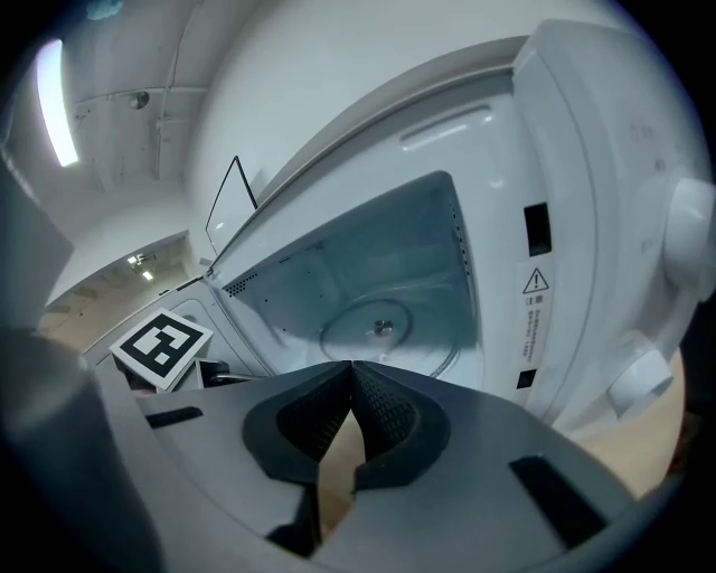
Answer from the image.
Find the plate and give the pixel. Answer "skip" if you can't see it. (386, 323)
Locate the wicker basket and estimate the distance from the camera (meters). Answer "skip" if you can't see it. skip
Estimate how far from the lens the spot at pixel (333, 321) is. around 0.365 m
